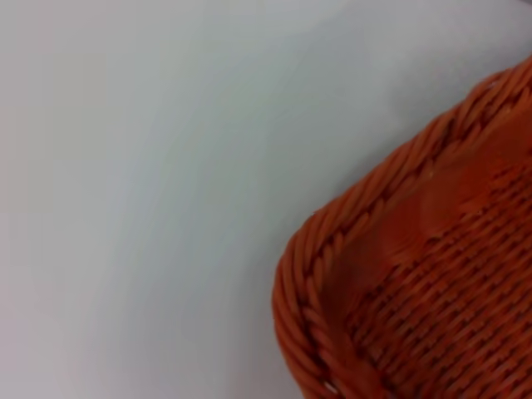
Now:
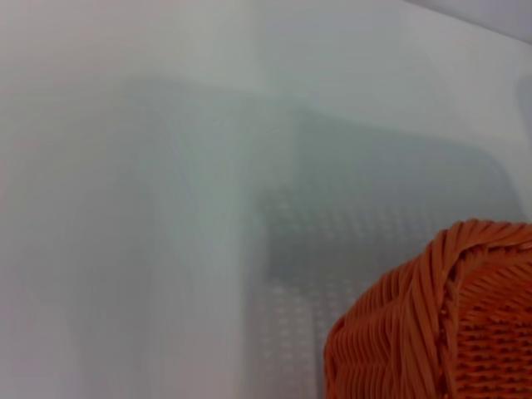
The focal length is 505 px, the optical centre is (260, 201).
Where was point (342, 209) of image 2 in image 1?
out of view
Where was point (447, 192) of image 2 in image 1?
out of view
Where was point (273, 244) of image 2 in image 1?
out of view
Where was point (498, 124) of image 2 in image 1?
out of view
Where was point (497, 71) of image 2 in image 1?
out of view
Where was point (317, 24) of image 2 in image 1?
out of view
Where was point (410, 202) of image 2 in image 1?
out of view
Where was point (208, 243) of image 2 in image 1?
out of view
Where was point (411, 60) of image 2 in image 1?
out of view
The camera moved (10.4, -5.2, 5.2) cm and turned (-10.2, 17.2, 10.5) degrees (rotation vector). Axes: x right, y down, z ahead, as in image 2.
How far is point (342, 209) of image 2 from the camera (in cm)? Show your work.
Same point in image 1: out of view, so can't triangulate
Depth: about 31.6 cm
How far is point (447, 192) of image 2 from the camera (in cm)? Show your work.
Same point in image 1: out of view, so can't triangulate
Depth: about 36.9 cm
